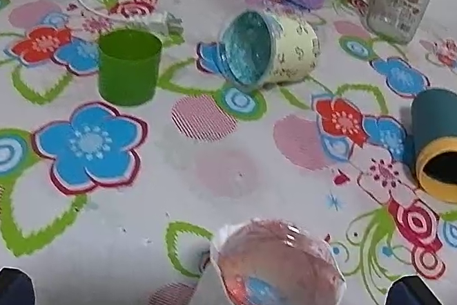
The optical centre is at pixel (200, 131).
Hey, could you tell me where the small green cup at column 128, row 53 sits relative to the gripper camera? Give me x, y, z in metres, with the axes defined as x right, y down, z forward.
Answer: -0.067, -0.083, 0.351
